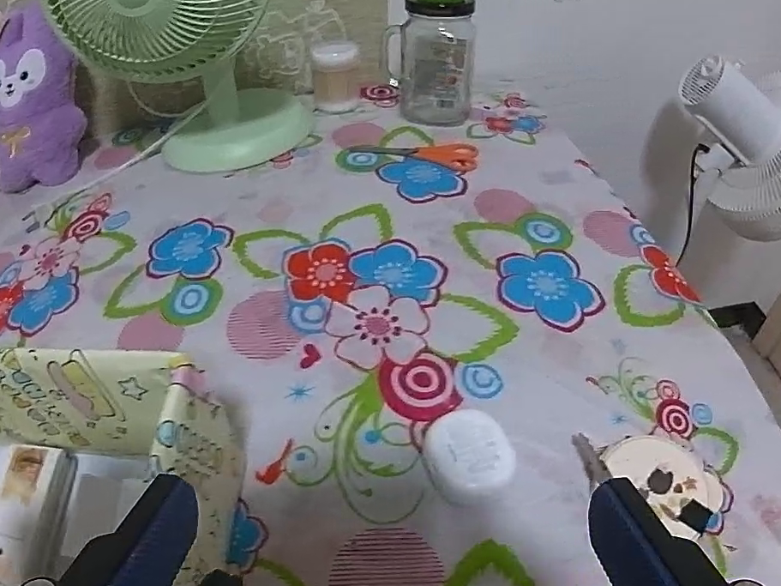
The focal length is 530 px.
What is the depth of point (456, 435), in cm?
27.5
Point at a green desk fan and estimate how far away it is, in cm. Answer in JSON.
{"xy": [165, 0], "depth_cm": 32.1}
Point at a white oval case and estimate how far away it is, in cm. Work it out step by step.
Position in the image: (471, 459)
Endpoints: (430, 474), (506, 436)
Size in the image = sqrt((506 - 430)^2 + (474 - 436)^2) = 85 px
Real size ≈ 4.5 cm
Distance from the camera = focal length * real size / size in the image = 530 * 4.5 / 85 = 28.1 cm
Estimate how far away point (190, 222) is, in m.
0.439
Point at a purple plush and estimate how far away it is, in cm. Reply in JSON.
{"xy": [33, 103], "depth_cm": 44.1}
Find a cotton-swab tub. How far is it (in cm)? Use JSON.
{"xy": [334, 77], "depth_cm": 54.2}
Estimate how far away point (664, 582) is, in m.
0.073
